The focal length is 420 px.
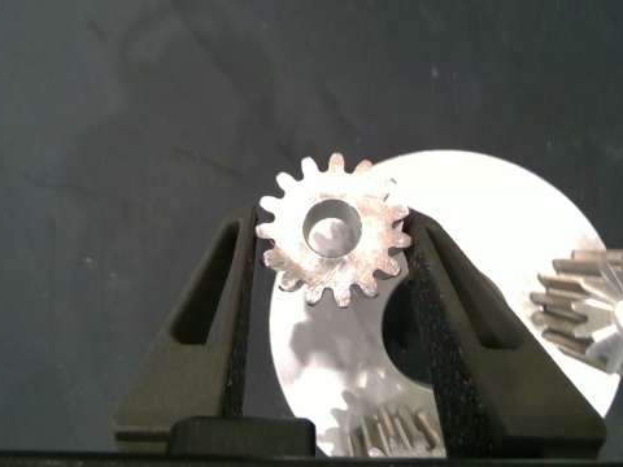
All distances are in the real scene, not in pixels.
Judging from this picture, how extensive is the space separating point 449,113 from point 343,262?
0.104 metres

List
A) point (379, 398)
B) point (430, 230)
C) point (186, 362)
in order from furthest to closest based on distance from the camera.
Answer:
point (379, 398)
point (430, 230)
point (186, 362)

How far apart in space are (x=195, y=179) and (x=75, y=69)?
72 millimetres

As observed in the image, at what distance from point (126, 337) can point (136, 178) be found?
0.067 m

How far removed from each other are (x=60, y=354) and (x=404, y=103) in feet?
0.588

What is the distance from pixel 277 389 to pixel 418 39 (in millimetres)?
158

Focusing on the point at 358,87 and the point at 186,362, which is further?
the point at 358,87

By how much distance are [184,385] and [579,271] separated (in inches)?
5.59

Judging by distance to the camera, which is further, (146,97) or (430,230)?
(146,97)

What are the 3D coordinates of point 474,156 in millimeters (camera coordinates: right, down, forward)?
(62, -30, 164)

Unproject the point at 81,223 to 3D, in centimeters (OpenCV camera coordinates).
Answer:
(-9.8, -0.4, 17.5)

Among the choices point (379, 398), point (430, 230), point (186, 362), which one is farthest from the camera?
point (379, 398)

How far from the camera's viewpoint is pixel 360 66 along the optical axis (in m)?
0.178

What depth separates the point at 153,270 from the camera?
174 mm

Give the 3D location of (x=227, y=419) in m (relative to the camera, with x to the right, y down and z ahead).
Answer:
(-0.013, 0.028, 0.063)

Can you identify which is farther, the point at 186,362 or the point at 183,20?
the point at 183,20

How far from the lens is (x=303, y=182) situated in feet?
0.363

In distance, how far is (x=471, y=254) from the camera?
0.168 m

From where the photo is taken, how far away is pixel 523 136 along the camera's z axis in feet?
0.579

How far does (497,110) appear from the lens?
0.177m

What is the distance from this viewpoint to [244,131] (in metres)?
0.176

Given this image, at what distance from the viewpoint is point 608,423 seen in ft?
0.569

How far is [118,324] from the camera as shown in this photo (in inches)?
6.82
